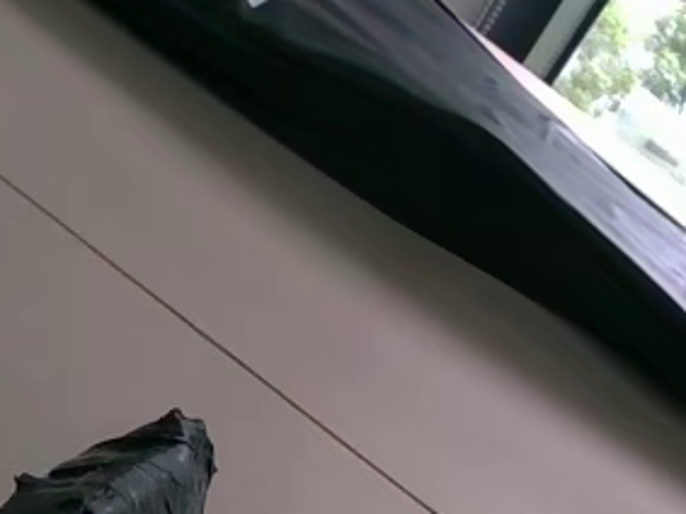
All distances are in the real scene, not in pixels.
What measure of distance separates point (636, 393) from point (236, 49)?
19.3cm

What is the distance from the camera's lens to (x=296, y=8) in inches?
14.84

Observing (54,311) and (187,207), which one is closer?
(54,311)

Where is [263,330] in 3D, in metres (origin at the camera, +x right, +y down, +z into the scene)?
(-0.024, 0.023, 0.294)

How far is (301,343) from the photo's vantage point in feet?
0.976

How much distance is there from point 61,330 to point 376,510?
3.79 inches

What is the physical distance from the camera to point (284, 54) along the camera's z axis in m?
0.352

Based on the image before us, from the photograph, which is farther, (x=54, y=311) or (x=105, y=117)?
(x=105, y=117)

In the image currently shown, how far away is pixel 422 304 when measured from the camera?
1.117 ft

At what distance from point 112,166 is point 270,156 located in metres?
0.068

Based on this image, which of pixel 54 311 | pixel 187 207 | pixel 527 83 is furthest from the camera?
pixel 527 83

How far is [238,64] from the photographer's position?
36.0 centimetres

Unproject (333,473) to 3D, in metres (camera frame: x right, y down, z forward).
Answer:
(-0.003, 0.059, 0.260)

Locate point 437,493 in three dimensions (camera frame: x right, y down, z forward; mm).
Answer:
(27, 68, 270)

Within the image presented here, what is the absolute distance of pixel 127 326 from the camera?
0.890ft

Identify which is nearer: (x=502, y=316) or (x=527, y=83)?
(x=502, y=316)

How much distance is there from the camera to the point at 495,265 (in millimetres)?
366

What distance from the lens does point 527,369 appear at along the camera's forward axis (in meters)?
0.337

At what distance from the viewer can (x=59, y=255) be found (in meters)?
0.282

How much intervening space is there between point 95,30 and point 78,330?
0.167 metres

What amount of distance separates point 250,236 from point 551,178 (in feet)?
0.363

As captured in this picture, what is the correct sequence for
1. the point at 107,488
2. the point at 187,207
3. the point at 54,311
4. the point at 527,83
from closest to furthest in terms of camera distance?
the point at 107,488
the point at 54,311
the point at 187,207
the point at 527,83

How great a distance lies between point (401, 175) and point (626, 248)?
0.086 metres
